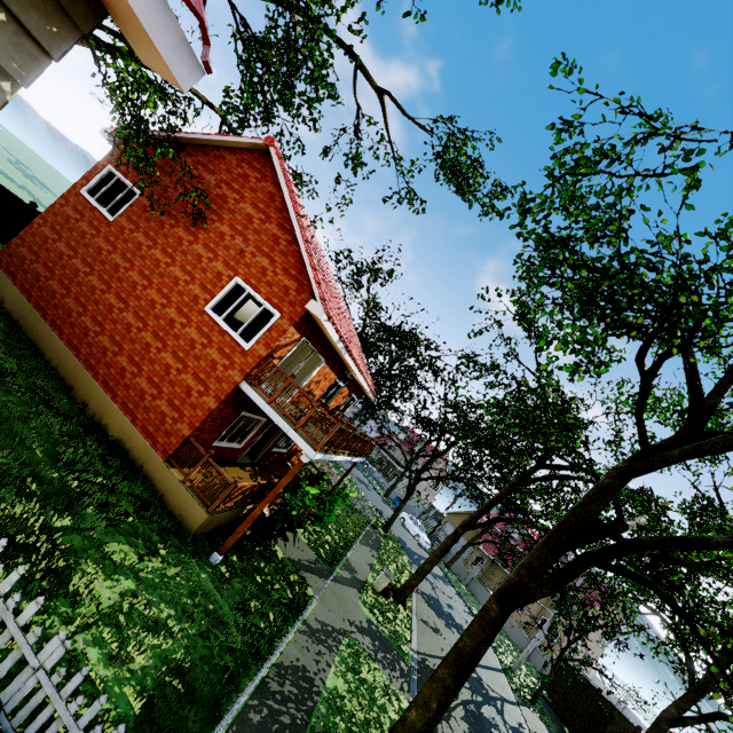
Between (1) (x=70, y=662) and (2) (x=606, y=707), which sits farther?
(2) (x=606, y=707)

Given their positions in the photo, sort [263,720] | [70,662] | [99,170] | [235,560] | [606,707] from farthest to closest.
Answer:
[606,707] → [99,170] → [235,560] → [263,720] → [70,662]

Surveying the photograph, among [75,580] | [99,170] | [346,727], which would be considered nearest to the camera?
[75,580]

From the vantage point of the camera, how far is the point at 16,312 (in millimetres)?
11852

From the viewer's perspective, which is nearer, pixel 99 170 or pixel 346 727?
pixel 346 727

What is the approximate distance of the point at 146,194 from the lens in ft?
40.8

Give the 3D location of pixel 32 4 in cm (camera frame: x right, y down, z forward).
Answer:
(-188, -204, 206)

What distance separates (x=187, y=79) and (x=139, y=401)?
10.1 m

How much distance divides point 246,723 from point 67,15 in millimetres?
9491

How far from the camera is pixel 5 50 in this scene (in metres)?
2.09

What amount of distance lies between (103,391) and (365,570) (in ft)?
45.5

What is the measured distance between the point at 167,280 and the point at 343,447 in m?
7.73

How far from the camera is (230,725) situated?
6273mm

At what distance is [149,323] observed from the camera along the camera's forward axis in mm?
11117

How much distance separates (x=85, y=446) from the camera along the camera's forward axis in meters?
9.39

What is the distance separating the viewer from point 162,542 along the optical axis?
28.0 feet

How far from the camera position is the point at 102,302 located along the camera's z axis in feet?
37.8

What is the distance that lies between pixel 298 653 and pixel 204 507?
4.29 meters

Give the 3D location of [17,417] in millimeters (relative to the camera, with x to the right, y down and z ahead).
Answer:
(-7754, 1133, 8148)

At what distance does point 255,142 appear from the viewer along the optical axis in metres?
12.0

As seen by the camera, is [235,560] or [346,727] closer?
[346,727]

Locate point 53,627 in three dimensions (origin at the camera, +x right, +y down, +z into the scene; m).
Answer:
(-4.58, 3.81, 5.36)

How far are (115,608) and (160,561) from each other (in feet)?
5.58
